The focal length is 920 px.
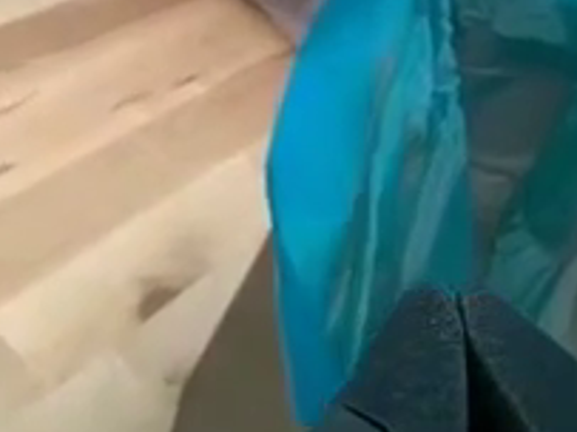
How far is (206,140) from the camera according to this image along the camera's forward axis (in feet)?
1.751

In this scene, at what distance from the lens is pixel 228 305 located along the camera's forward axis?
477mm

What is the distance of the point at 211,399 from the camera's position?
1.427 ft

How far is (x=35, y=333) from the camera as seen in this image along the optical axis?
1.388ft

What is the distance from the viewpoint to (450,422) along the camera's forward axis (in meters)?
0.072

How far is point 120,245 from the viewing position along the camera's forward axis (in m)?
0.469

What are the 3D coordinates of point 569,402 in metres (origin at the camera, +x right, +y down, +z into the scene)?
(0.023, 0.015, 0.073)

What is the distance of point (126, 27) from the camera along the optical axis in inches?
21.87

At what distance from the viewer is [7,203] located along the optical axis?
45.4cm

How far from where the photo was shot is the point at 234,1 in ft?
2.011
